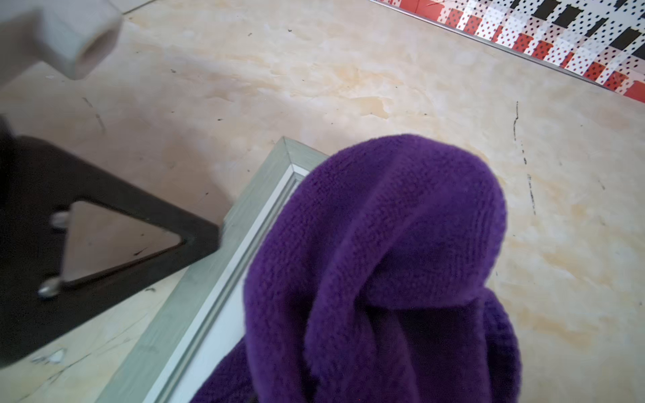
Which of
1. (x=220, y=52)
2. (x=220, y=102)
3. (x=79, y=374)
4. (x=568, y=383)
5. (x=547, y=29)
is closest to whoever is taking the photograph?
(x=79, y=374)

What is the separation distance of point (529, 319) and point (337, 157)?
18.7 centimetres

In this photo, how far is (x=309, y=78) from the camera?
25.0cm

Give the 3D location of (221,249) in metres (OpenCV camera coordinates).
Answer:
(-0.066, 0.030, 0.148)

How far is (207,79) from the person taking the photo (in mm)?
231

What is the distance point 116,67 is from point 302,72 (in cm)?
18.5

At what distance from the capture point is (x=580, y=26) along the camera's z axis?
0.314 metres

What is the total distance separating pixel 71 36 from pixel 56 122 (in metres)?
0.153

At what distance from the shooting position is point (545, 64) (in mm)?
346

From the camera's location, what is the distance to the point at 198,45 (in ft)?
0.831

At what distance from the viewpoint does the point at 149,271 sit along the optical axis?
0.347ft

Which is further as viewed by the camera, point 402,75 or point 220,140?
point 402,75

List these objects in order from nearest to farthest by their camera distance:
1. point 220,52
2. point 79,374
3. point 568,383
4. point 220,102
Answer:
point 79,374
point 568,383
point 220,102
point 220,52

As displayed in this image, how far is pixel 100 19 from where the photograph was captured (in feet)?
0.317

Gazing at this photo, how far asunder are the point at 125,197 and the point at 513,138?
335 millimetres

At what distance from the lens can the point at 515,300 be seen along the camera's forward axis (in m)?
0.165

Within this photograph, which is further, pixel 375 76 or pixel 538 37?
pixel 538 37

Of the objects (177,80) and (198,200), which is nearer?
(198,200)

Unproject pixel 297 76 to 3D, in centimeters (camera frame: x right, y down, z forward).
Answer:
(-2.8, -12.6, 24.8)

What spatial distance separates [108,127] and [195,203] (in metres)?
0.108

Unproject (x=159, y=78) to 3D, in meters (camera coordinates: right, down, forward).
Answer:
(-0.162, -0.112, 0.223)

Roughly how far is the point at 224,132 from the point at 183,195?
64mm

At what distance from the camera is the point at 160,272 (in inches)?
4.32
